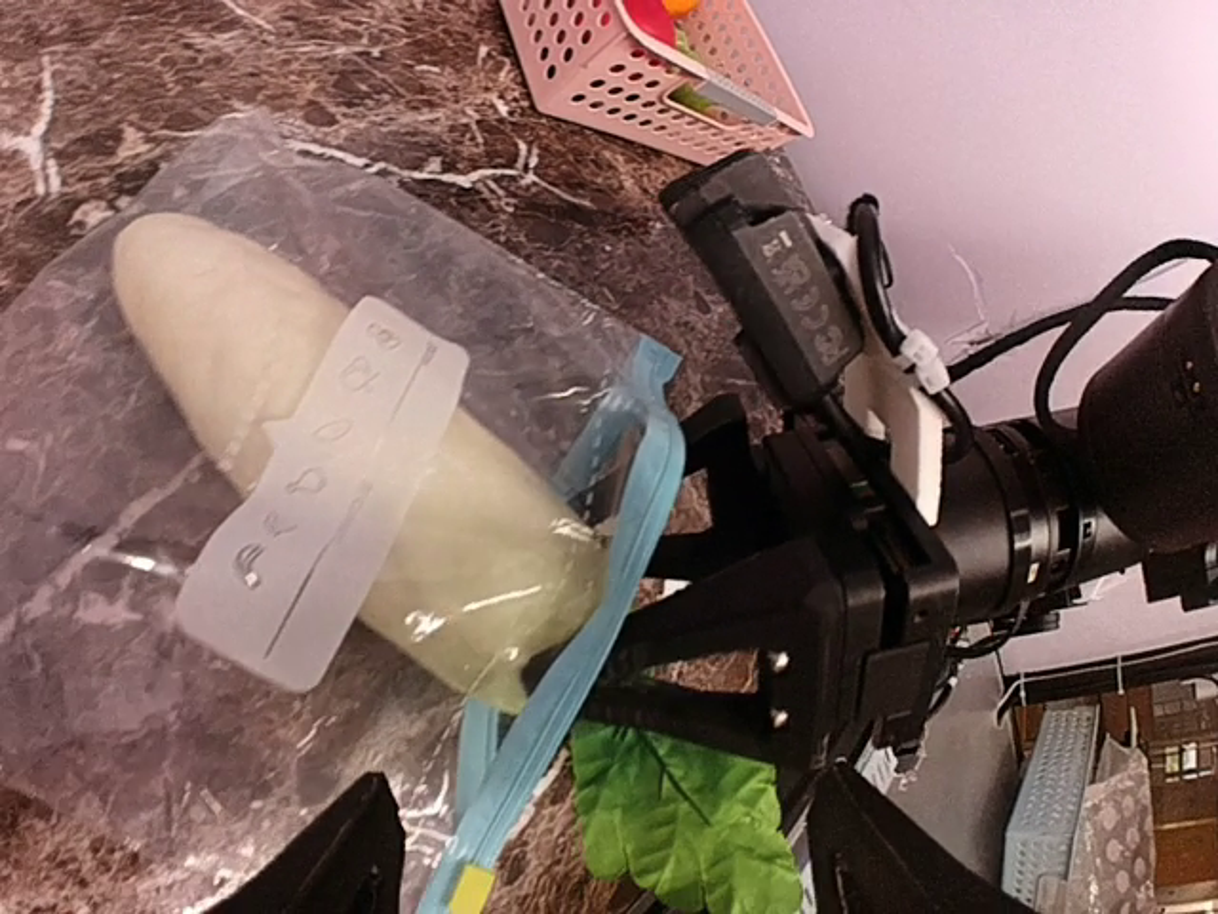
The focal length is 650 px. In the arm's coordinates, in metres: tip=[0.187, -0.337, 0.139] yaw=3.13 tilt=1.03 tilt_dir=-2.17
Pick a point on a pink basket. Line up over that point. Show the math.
Pink basket: at (598, 75)
Where the gripper would land: (329, 745)
Error right in the picture: about 0.074 m
Error up in the picture: about 0.319 m
Picture right, in the arm's axes = (cos(yaw), sin(yaw)) = (cos(3.13), sin(3.13)) = (-1.000, 0.012)
Picture up, in the arm's axes = (-sin(yaw), cos(yaw)) = (-0.012, -1.000)
Move = error right * picture right + error up * picture up = 0.074 * (-1.000, 0.012) + 0.319 * (-0.012, -1.000) = (-0.078, -0.318) m
Target = tip + move = (0.187, -0.337) + (-0.078, -0.318) = (0.109, -0.655) m
Length of the move = sqrt((-0.078)^2 + (-0.318)^2) = 0.327 m
Lined up already (within 0.02 m)? 0.327 >= 0.02, so no
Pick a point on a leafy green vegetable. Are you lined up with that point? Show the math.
Leafy green vegetable: at (678, 814)
Where the gripper would land: (329, 745)
Error right in the picture: about 0.079 m
Error up in the picture: about -0.018 m
Picture right, in the arm's axes = (cos(yaw), sin(yaw)) = (cos(3.13), sin(3.13)) = (-1.000, 0.012)
Picture up, in the arm's axes = (-sin(yaw), cos(yaw)) = (-0.012, -1.000)
Move = error right * picture right + error up * picture up = 0.079 * (-1.000, 0.012) + (-0.018) * (-0.012, -1.000) = (-0.079, 0.019) m
Target = tip + move = (0.187, -0.337) + (-0.079, 0.019) = (0.108, -0.318) m
Length of the move = sqrt((-0.079)^2 + 0.019^2) = 0.081 m
Lined up (within 0.02 m)? 0.081 >= 0.02, so no
